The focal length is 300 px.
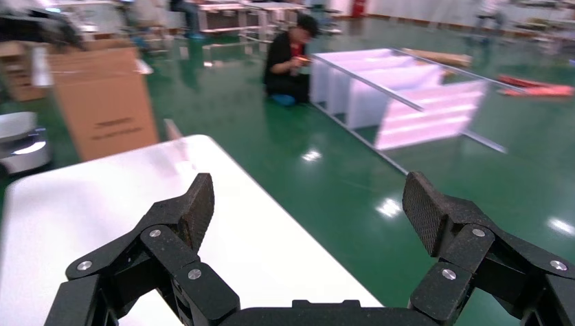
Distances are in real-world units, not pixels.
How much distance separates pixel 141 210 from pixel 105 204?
112mm

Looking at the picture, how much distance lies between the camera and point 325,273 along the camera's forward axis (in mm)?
589

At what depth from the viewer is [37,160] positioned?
2065 millimetres

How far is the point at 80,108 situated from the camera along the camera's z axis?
1563mm

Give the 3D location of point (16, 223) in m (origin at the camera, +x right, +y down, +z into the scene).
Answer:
(-0.676, 0.150, 0.746)

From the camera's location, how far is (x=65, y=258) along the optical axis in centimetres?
64.7

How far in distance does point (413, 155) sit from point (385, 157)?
297 millimetres

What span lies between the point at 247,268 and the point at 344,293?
197mm

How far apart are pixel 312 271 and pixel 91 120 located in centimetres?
157.0

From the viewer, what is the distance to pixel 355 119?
2741mm

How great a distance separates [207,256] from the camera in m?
0.635

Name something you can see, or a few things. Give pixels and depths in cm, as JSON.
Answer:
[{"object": "person", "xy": [290, 64], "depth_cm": 307.6}]

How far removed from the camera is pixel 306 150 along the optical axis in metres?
2.444

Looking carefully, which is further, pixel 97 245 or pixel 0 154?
pixel 0 154

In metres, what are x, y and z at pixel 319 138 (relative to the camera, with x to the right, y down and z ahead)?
(0.279, -0.210, 2.593)

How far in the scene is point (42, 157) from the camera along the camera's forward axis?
208.5 centimetres

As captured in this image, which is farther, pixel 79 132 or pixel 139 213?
pixel 79 132

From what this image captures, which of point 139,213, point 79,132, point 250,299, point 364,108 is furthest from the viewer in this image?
point 364,108
